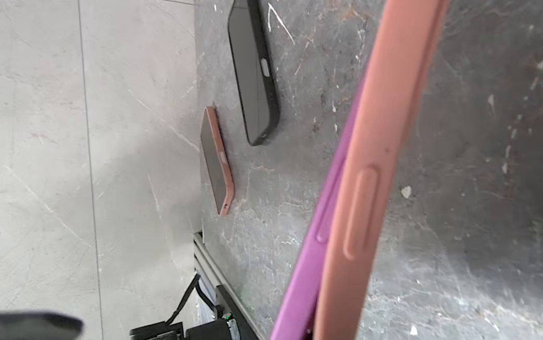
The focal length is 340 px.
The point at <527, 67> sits 4 inches from the camera.
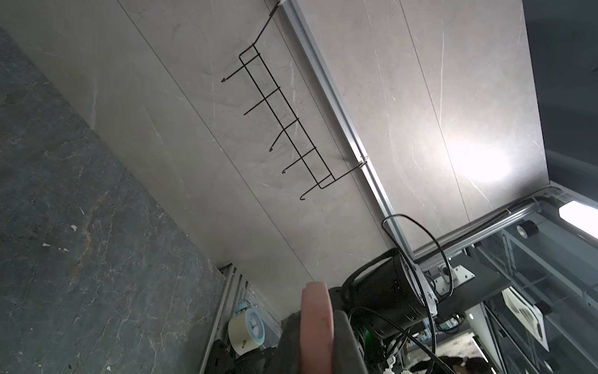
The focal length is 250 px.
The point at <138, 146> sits 25 inches from the camera.
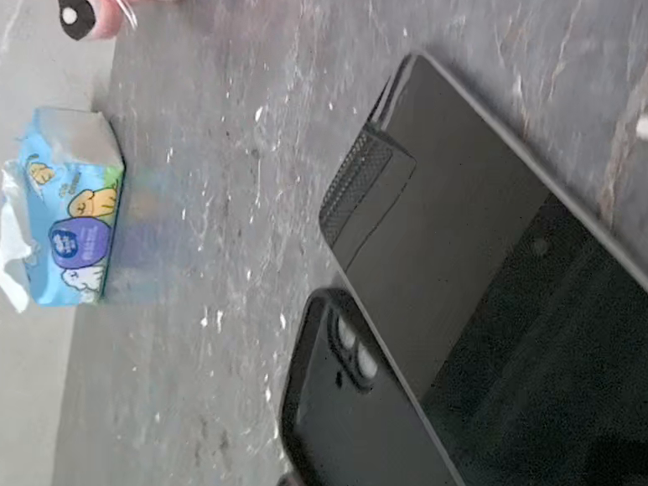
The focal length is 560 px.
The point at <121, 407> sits 21 inches from the camera.
